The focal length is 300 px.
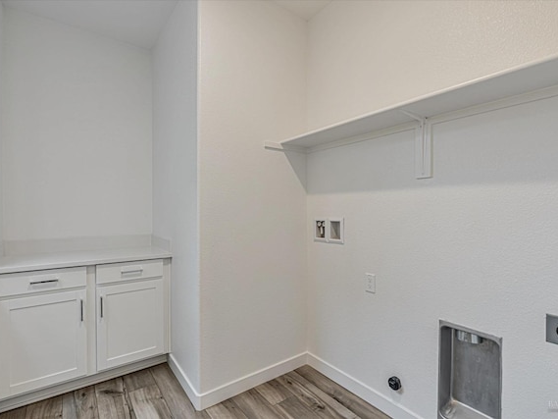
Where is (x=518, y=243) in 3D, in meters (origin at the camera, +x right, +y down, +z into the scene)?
(1.02, 0.15, 1.32)

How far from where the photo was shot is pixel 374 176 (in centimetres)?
188

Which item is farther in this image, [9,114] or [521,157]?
[9,114]

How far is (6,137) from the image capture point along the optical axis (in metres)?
2.13

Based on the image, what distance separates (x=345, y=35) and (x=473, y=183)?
52.0 inches

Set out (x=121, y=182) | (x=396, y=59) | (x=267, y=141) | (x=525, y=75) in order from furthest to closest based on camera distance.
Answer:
(x=121, y=182) > (x=267, y=141) > (x=396, y=59) > (x=525, y=75)

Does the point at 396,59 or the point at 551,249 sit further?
the point at 396,59

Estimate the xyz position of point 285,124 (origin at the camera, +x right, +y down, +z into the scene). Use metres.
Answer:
(0.05, -0.64, 2.25)

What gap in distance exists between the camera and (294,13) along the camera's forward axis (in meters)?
2.30

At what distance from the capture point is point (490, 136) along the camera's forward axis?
140 cm

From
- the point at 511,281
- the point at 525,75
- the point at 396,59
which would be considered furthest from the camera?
the point at 396,59

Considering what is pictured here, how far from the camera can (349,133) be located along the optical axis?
1.93 metres

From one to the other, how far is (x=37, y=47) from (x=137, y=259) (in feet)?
5.99

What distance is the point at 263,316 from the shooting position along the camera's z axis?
6.95 ft

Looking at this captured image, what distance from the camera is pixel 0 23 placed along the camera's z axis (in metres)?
2.05

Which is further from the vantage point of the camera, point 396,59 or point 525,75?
point 396,59

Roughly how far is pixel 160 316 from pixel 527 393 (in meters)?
2.19

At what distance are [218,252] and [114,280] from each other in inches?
32.4

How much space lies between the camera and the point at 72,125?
7.84 ft

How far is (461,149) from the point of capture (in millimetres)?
1492

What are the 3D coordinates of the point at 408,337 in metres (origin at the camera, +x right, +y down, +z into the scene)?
(0.73, 0.72, 1.71)

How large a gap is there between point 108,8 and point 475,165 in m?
2.63

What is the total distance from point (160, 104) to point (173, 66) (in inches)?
16.3
